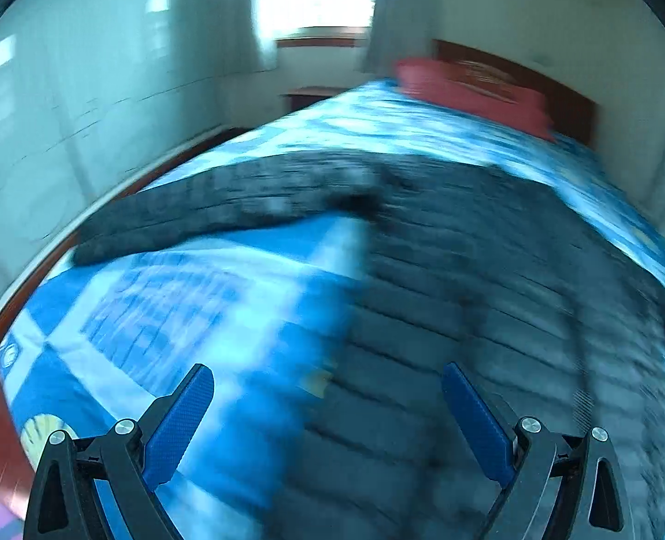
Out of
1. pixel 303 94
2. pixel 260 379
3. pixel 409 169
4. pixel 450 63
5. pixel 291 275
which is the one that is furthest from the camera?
pixel 303 94

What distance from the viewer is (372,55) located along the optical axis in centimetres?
140.1

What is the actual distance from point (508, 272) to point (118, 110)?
2182mm

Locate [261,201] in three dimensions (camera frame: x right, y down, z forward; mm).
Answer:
(-88, -86, 336)

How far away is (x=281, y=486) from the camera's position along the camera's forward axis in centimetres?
12.7

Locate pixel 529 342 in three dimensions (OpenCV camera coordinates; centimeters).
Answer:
(17.8, 6.2, 20.2)

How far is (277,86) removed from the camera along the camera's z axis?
186.3 cm

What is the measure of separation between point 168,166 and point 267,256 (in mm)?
2132

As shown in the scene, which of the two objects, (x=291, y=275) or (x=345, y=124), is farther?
(x=345, y=124)

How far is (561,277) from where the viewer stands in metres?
0.27

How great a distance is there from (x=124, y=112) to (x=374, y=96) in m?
1.64

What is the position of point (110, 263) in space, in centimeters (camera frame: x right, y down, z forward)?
(-27.8, -1.3, 27.3)

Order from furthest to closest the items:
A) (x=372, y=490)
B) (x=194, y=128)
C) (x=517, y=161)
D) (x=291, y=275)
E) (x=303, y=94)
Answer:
(x=194, y=128) > (x=303, y=94) > (x=517, y=161) > (x=291, y=275) > (x=372, y=490)

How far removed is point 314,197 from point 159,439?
0.32 meters

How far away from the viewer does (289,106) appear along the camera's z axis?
1.60 m

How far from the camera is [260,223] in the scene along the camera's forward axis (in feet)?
1.04

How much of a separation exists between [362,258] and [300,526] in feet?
0.76

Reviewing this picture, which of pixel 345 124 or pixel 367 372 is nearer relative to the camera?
pixel 367 372

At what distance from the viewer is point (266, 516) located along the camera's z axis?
0.11 m

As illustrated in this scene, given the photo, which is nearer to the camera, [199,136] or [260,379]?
[260,379]

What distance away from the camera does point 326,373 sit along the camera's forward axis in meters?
0.19

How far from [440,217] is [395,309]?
165mm

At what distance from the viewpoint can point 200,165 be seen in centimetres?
44.7
